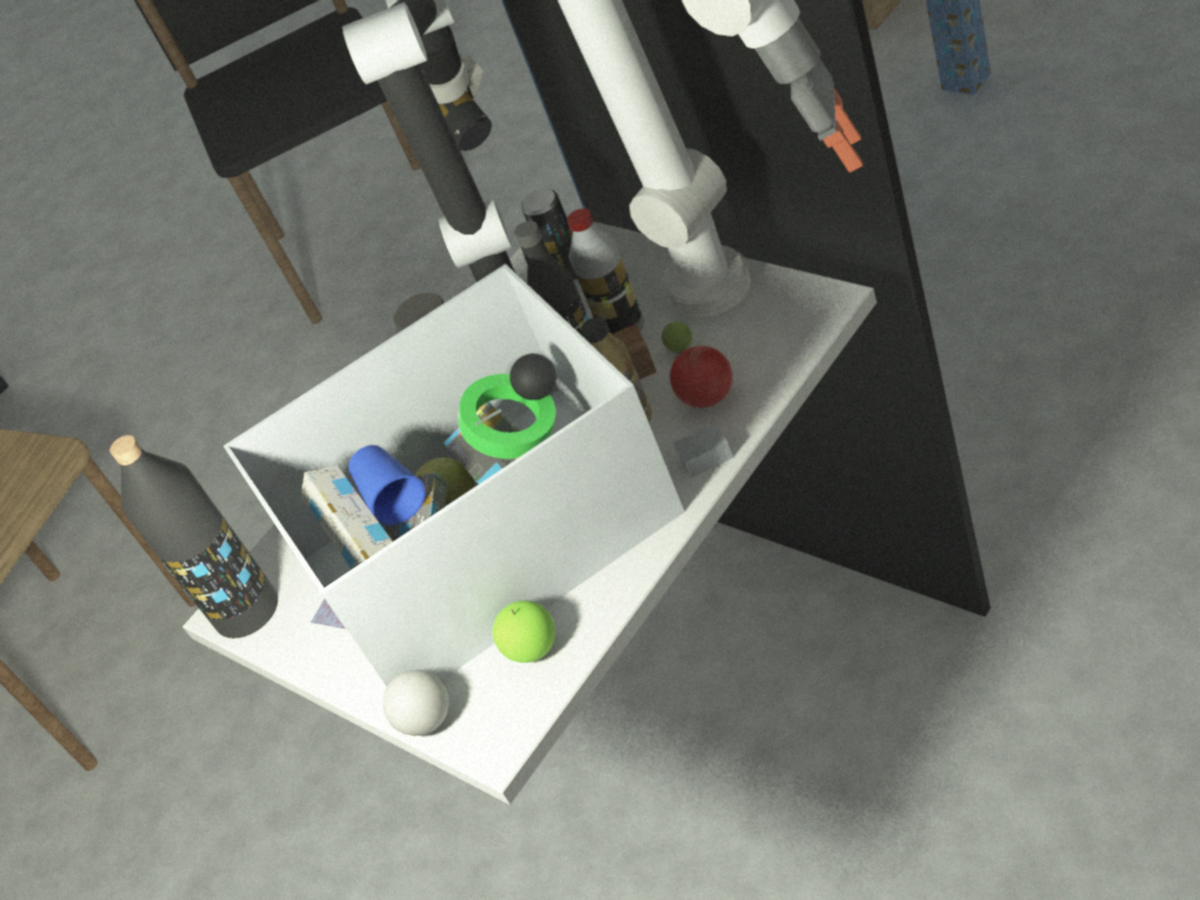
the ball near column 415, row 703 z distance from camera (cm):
177
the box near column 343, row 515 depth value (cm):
186
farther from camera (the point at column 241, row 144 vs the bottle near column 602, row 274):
point at column 241, row 144
